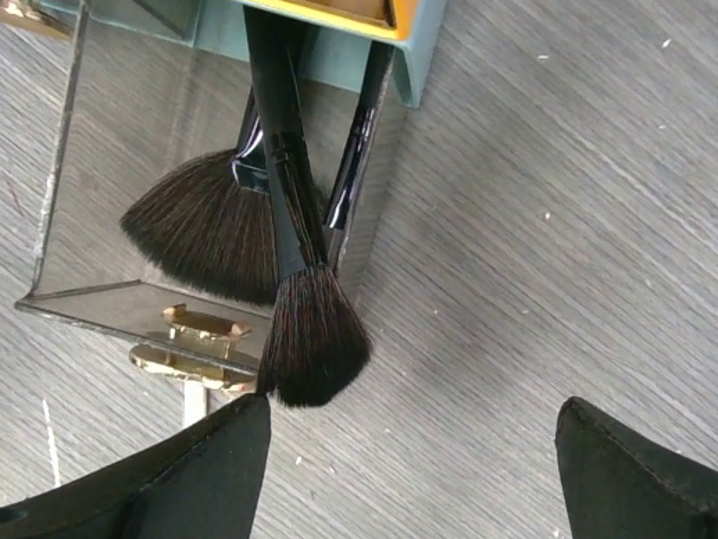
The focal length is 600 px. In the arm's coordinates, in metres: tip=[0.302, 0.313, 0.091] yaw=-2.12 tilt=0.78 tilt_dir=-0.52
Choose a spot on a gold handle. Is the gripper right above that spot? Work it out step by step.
Gold handle: at (204, 329)
Spot straight below the gripper: (417, 365)
Error right in the image ≈ -0.063 m
Error up in the image ≈ 0.017 m
Image right, in the arm's axes = (cos(yaw), sin(yaw)) = (cos(-2.12), sin(-2.12)) = (-0.522, -0.853)
Image up, in the arm's axes = (-sin(yaw), cos(yaw)) = (0.853, -0.522)
Move = error right · image right + error up · image up = -0.063 · (-0.522, -0.853) + 0.017 · (0.853, -0.522) = (0.047, 0.045) m
Target = tip + move = (0.302, 0.313) + (0.047, 0.045) = (0.349, 0.358) m
Length of the move = √(0.047² + 0.045²) = 0.065 m
Lined up (within 0.02 m)? 0.065 ≥ 0.02, so no
